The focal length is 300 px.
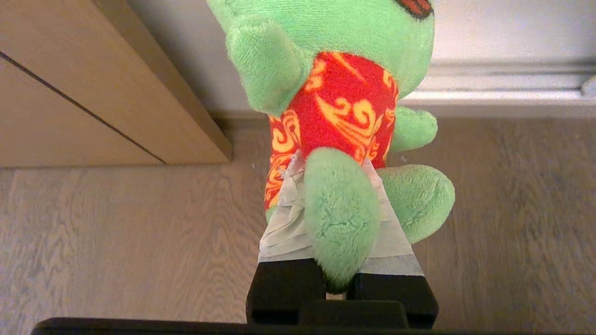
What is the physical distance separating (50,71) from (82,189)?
1.554 feet

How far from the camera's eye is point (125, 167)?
757 mm

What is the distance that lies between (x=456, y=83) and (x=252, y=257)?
2.029 feet

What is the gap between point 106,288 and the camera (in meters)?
0.680

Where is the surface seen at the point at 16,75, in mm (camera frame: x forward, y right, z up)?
(377, -356, 122)

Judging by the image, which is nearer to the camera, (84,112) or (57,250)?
(84,112)

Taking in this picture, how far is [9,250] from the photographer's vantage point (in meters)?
0.717

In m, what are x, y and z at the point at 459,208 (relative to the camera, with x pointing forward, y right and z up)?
(0.681, 0.363, -0.082)

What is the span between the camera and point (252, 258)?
0.680 metres

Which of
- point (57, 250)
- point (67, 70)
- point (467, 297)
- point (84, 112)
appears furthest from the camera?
point (57, 250)

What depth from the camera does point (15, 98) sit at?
429 millimetres

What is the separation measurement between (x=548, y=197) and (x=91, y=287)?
1.063 m

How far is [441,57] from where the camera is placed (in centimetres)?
71.6

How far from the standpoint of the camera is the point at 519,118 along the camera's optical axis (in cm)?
74.3

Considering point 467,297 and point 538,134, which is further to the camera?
point 538,134

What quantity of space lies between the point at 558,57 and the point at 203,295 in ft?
3.219

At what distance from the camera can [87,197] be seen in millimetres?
741
